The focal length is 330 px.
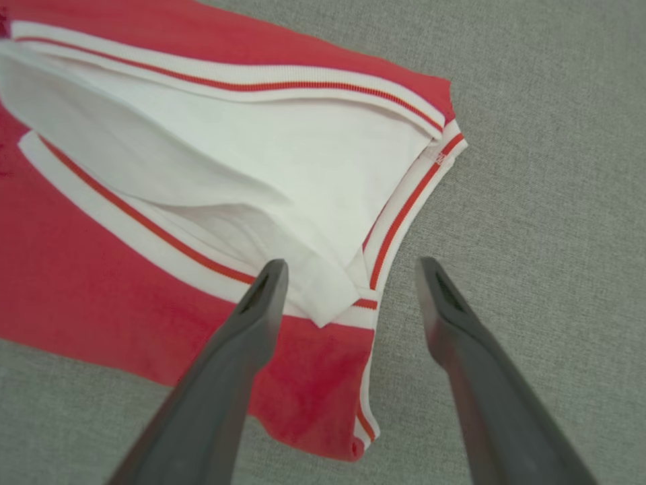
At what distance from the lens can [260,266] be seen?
5.49 inches

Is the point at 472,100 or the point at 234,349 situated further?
the point at 472,100

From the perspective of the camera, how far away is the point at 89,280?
138 millimetres

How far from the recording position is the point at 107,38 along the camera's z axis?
0.440 feet

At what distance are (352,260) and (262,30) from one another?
0.358 ft

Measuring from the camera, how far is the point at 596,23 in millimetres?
208

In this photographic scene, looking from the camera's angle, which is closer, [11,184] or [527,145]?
[11,184]

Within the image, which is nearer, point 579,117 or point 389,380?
point 389,380

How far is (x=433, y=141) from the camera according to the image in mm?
150

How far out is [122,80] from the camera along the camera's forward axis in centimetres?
13.3

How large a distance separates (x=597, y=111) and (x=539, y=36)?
0.194 feet

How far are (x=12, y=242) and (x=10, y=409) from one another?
0.07 m

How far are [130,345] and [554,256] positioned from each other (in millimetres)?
207

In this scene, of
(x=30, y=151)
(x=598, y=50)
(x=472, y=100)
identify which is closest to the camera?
(x=30, y=151)

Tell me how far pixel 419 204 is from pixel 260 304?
0.328 ft

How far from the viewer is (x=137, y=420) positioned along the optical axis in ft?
0.45

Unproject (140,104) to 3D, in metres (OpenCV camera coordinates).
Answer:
(-0.072, -0.054, 0.131)

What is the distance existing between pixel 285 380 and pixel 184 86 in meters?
0.13

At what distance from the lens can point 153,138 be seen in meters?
0.13

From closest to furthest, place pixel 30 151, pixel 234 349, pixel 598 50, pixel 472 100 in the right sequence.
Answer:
pixel 234 349 → pixel 30 151 → pixel 472 100 → pixel 598 50

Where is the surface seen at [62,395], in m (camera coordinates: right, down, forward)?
(-0.105, 0.062, 0.135)

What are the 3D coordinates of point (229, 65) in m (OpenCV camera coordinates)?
(-0.039, -0.074, 0.138)

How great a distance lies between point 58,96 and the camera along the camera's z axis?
0.13 metres
